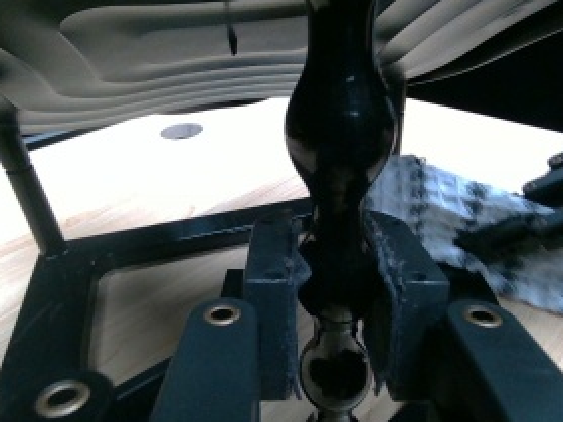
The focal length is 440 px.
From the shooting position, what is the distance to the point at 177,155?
1.482 ft

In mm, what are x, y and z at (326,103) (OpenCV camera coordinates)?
(8, -18, 73)

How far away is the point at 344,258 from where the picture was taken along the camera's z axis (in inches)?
3.39

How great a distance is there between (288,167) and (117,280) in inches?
7.54

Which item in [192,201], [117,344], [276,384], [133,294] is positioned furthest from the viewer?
[192,201]

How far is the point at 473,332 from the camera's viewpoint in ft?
0.219

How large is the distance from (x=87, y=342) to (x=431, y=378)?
21.6 cm

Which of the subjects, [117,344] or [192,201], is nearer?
[117,344]

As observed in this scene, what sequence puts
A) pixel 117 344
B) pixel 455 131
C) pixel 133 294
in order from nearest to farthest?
pixel 117 344
pixel 133 294
pixel 455 131

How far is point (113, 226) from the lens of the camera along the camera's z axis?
0.346m

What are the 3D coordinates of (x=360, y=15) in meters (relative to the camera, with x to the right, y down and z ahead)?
(0.013, -0.032, 0.071)

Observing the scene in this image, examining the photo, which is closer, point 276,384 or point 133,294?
point 276,384

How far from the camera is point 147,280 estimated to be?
0.944 ft

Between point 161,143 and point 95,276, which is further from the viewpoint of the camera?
point 161,143

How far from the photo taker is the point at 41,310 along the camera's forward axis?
254 millimetres

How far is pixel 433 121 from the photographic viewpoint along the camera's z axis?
0.492 m

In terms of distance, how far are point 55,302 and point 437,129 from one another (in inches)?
15.67

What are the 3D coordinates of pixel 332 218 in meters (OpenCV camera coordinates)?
(0.010, 0.001, 0.084)

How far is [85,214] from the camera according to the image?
364 millimetres

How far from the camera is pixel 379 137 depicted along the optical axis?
7.5 centimetres

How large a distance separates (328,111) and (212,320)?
40mm

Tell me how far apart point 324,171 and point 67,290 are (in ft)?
0.801
